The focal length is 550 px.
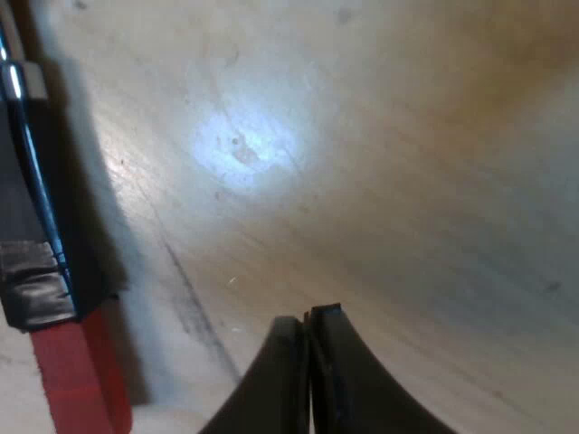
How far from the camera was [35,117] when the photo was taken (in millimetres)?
175

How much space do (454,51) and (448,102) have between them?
0.61 inches

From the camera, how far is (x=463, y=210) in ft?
0.61

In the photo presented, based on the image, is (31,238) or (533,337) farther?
(533,337)

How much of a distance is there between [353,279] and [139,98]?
0.10 m

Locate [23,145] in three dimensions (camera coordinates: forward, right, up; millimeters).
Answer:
(173, -85, 25)

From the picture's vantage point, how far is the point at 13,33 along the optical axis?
175 millimetres

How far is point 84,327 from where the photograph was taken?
0.18 m

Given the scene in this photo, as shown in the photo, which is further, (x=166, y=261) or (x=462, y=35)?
(x=166, y=261)

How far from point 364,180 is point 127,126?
8.2cm

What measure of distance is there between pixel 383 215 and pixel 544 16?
0.08m

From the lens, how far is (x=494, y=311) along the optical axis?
0.640ft

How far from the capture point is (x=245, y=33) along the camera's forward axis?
0.18 meters

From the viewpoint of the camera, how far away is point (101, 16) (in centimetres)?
17.9

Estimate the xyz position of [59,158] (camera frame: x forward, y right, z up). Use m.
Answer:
(0.184, -0.079, 0.023)

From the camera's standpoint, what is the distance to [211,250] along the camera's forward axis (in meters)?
0.20

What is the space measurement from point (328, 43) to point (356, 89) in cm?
1.7

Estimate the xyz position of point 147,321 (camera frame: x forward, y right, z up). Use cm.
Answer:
(20.3, -5.5, -3.5)

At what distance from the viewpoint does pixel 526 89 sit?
6.99 inches

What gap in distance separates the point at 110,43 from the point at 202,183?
0.05 meters

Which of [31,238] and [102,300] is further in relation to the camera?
[102,300]
